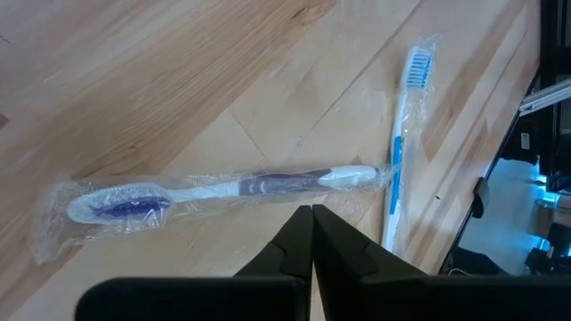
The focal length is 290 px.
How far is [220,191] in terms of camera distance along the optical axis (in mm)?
130

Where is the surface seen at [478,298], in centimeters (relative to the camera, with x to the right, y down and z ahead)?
(2.4, 1.7, 3.5)

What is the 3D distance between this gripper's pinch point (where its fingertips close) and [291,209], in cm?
5.9

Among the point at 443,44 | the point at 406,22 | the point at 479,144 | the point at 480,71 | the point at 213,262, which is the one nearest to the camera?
the point at 213,262

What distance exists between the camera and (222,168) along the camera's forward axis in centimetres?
13.5

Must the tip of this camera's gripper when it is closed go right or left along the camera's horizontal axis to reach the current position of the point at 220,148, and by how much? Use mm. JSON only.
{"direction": "left", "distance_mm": 40}

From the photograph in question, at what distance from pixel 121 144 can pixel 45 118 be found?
2.3 cm

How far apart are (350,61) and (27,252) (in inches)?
6.94

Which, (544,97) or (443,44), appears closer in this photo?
(443,44)

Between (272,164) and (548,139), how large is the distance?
66.5 centimetres

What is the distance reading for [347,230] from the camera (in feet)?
0.27

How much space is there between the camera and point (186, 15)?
0.11 meters

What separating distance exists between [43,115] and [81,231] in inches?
1.62

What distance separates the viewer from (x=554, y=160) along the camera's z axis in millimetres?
594

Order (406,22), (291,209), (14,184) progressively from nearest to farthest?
(14,184) → (291,209) → (406,22)

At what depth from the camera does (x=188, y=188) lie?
122mm

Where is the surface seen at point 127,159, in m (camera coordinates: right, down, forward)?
(-0.060, -0.002, 0.108)

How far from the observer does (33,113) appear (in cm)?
8.9

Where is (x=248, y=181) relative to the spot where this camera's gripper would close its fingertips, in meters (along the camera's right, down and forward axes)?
(-0.029, -0.010, 0.031)

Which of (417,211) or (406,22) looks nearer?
(406,22)

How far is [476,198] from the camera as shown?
0.38 m

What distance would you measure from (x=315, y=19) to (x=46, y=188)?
141mm

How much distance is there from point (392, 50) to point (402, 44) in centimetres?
1.5

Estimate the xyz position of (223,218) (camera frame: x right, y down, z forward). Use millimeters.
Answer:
(-31, 27, 139)

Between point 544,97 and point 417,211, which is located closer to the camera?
point 417,211

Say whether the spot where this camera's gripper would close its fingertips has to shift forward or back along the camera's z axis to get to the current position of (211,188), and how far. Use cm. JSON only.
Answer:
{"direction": "forward", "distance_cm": 1.9}

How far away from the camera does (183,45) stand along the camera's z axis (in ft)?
0.37
